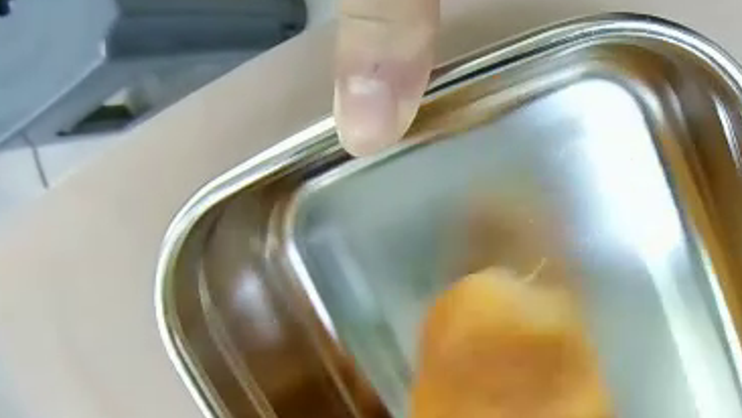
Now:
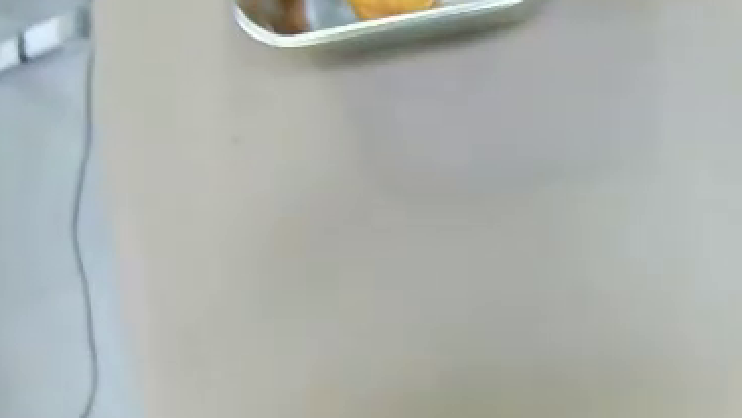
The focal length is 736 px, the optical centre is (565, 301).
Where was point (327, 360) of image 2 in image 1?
out of view
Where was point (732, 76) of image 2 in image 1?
out of view
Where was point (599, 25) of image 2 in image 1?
out of view
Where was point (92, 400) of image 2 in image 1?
out of view
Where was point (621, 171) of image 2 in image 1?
out of view
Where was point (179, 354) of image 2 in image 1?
out of view
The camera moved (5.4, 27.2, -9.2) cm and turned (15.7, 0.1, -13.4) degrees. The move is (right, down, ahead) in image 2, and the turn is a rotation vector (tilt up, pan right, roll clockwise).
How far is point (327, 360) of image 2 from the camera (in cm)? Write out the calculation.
In image 1: out of view, so can't triangulate
Depth ~ 30.9 cm
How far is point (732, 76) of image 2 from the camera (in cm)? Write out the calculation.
In image 1: out of view, so can't triangulate
Depth ~ 29.4 cm
